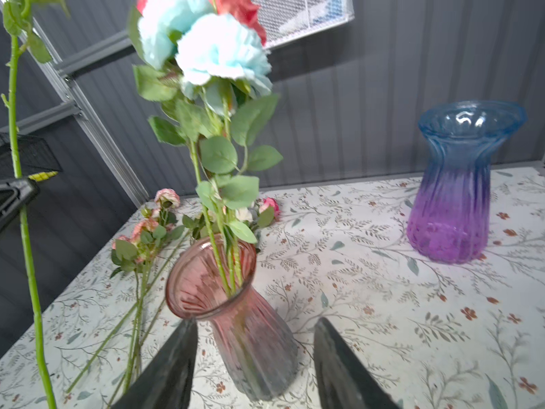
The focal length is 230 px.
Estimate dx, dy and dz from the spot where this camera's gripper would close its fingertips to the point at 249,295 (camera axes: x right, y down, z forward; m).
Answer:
(-0.015, 0.038, 0.138)

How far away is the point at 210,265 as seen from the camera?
10.54 inches

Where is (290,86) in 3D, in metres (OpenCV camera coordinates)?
(0.041, -0.268, 0.555)

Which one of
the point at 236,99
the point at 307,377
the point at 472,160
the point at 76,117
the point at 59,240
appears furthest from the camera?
the point at 76,117

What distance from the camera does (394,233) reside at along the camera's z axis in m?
0.47

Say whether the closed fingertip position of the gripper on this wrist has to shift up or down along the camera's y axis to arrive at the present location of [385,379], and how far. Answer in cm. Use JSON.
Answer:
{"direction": "down", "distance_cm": 16.2}

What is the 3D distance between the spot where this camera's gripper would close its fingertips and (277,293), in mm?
361

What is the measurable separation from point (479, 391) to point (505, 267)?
18.8 centimetres

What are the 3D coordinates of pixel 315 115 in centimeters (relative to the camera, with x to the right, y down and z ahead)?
(10.6, -21.3, 58.6)

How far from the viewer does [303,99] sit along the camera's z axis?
567mm

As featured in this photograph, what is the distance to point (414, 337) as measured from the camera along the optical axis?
1.113ft

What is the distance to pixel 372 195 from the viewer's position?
573 millimetres

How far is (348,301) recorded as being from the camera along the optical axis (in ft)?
1.30

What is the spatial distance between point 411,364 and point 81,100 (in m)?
1.01

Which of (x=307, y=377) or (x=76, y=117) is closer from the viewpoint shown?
(x=307, y=377)

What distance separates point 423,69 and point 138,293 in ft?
2.54

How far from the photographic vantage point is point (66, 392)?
1.280 feet

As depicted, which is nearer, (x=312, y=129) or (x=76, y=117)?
(x=312, y=129)

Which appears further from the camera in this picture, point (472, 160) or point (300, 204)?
point (300, 204)

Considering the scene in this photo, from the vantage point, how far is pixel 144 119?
27.49 inches

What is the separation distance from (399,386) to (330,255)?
0.694 ft

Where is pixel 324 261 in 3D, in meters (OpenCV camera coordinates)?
(0.100, 0.106, 0.466)

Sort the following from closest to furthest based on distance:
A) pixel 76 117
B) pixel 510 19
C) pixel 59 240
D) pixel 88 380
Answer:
1. pixel 88 380
2. pixel 510 19
3. pixel 59 240
4. pixel 76 117

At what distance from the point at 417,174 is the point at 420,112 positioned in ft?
0.46

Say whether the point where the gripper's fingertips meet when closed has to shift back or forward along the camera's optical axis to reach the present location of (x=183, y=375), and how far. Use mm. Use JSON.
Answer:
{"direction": "back", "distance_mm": 21}

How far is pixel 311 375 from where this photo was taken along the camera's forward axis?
332 mm

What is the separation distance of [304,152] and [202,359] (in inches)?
20.14
